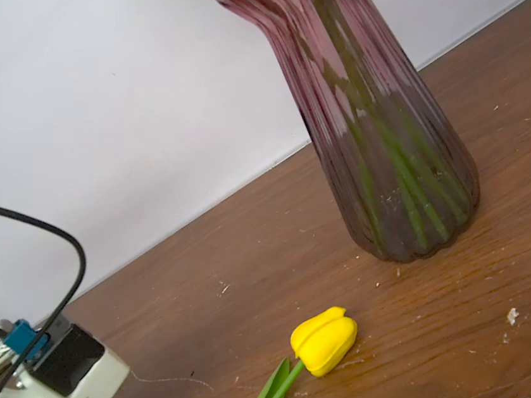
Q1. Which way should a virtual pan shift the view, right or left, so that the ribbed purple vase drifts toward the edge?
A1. left

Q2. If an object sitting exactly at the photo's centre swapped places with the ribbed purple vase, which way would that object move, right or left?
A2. right

